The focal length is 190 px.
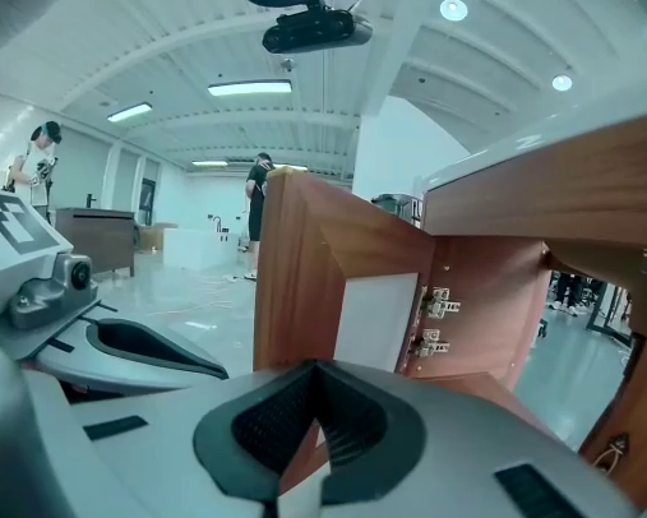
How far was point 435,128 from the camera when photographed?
348.6 centimetres

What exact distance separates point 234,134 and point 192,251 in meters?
3.152

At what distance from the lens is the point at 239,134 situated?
12.851 ft

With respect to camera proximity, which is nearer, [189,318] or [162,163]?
[189,318]

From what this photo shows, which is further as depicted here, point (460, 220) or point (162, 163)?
point (162, 163)

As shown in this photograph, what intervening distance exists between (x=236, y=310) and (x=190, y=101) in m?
3.908

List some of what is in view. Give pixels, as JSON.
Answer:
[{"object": "pale panel", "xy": [377, 317]}]

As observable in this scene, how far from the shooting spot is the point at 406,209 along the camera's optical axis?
236.8cm

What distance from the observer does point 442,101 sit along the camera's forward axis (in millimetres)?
5057

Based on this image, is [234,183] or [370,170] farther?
[234,183]

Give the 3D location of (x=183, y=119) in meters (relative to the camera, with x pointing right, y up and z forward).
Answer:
(-2.966, 3.040, 3.007)

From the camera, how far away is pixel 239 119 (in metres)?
3.059

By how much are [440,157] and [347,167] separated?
7.756ft

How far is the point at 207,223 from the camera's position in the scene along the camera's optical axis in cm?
569.9

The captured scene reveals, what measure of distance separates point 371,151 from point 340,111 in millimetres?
1038

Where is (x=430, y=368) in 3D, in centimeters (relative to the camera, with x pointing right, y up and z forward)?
(13.3, -13.3, 20.2)

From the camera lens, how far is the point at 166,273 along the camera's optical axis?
7.082 feet

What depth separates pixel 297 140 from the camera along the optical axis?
419.9cm
